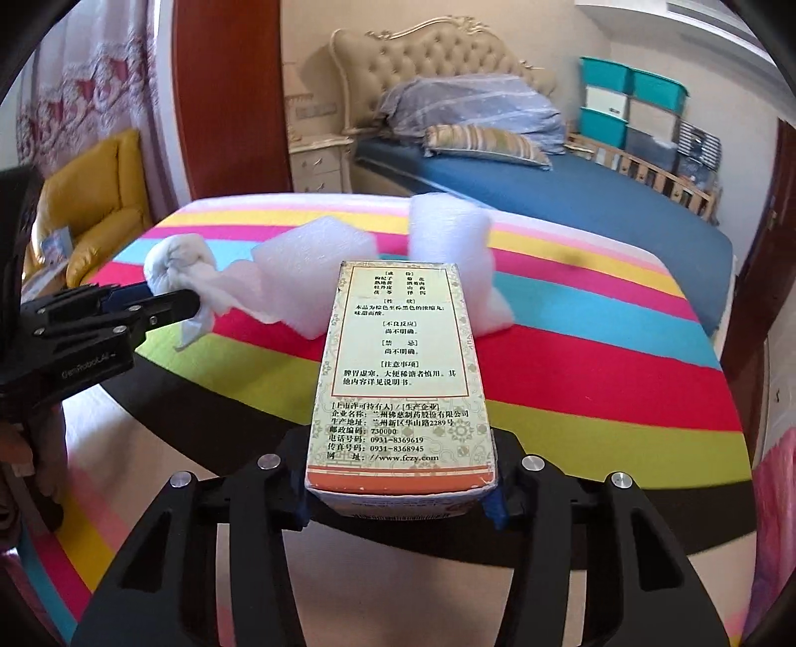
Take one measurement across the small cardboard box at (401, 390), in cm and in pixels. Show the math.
True span ≈ 4.9 cm
Edges: (318, 385), (483, 396)
Span in the image = √((483 − 318)² + (396 − 385)²) = 165 px
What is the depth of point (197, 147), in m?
0.501
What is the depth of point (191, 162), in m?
0.516
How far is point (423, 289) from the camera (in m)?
0.116
